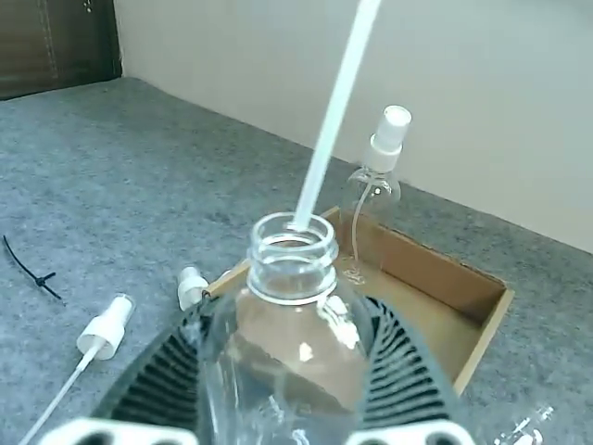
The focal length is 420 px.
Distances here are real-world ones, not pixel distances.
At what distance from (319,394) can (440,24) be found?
1.347ft

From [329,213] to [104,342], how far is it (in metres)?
0.190

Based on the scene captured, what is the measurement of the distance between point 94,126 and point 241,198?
25.2 cm

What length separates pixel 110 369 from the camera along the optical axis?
0.257m

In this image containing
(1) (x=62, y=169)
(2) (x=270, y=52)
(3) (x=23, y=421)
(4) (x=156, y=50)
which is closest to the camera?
(3) (x=23, y=421)

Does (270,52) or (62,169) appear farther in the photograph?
(270,52)

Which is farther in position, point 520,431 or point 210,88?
point 210,88

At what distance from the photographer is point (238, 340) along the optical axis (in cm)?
9.7

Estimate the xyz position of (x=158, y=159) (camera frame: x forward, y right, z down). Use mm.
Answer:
(485, -172, -73)

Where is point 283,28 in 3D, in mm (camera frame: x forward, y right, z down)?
(508, -29, -236)

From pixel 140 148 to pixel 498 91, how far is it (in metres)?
0.400

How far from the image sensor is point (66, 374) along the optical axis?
252 millimetres

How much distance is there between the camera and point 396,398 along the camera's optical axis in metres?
0.083

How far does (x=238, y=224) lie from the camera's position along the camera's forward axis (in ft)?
1.298

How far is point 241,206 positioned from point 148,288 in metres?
0.137

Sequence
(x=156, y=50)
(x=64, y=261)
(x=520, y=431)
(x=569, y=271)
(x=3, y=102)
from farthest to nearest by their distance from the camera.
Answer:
(x=156, y=50) → (x=3, y=102) → (x=569, y=271) → (x=64, y=261) → (x=520, y=431)

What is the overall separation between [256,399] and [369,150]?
0.694 ft

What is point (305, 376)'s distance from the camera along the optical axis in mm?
96

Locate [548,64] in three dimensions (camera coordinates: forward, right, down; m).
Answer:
(0.373, 0.216, -0.141)

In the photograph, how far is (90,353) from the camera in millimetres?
251

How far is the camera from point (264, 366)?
95mm

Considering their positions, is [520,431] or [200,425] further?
[520,431]

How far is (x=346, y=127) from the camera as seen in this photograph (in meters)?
0.515
